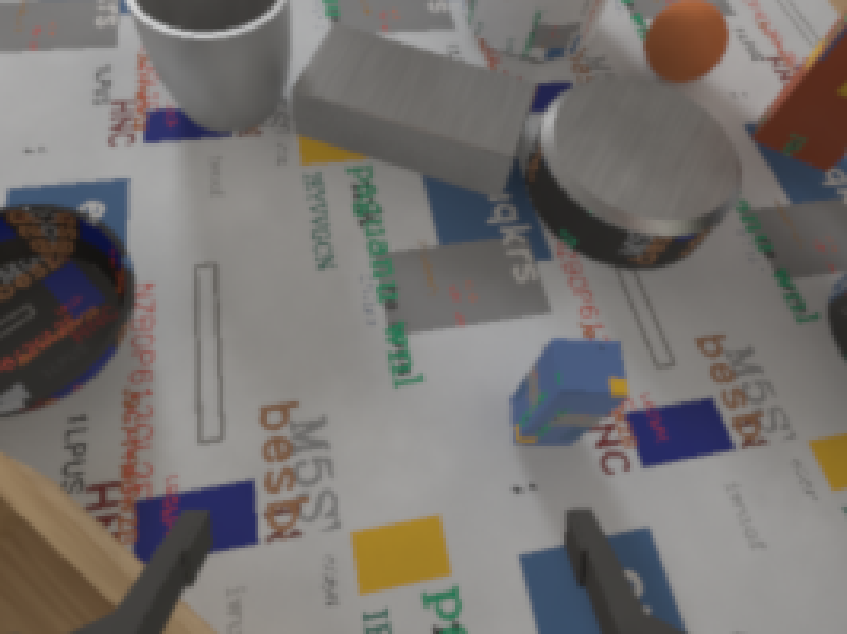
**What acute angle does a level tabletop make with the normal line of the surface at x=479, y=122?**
90 degrees

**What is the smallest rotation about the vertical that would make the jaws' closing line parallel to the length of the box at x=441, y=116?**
18 degrees

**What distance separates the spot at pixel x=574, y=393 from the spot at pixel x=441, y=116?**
14 cm

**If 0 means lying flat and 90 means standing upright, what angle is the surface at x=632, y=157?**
0 degrees

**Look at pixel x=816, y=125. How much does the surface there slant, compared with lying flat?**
90 degrees

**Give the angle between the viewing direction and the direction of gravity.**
27 degrees

